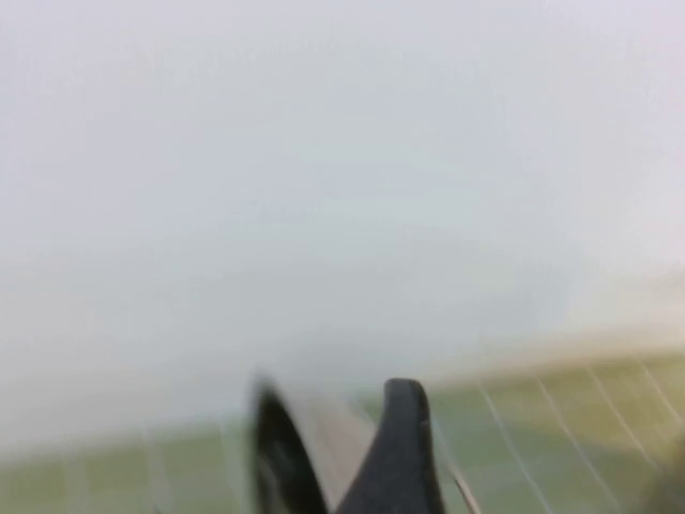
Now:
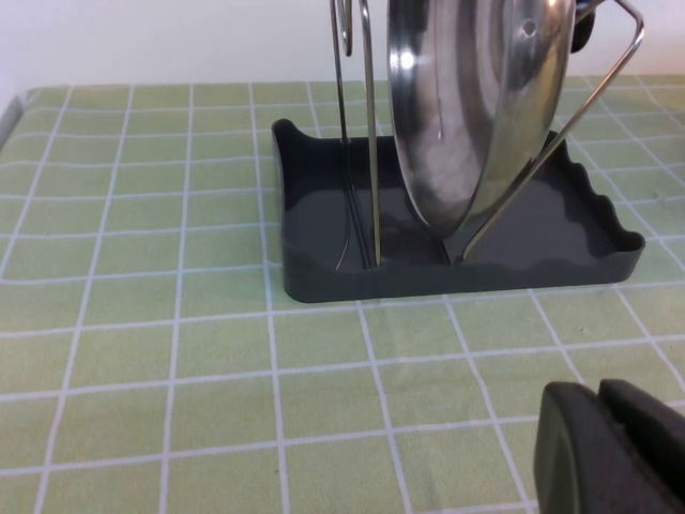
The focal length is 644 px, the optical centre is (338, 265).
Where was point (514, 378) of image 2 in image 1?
out of view
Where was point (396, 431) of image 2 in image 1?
out of view
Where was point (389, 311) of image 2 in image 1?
out of view
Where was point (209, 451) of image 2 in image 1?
out of view
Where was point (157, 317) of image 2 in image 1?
out of view
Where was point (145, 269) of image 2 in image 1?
out of view
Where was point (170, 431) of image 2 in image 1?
out of view
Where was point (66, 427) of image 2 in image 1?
out of view
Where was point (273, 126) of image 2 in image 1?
out of view
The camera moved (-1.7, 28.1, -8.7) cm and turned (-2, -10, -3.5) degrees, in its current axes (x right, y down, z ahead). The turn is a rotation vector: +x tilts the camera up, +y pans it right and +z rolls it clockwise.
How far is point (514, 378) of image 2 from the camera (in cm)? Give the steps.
Match in image 1: out of view, so can't triangulate
Depth by eye ≈ 32.7 cm
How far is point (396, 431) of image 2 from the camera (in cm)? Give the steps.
Match in image 1: out of view, so can't triangulate
Depth by eye ≈ 30.1 cm
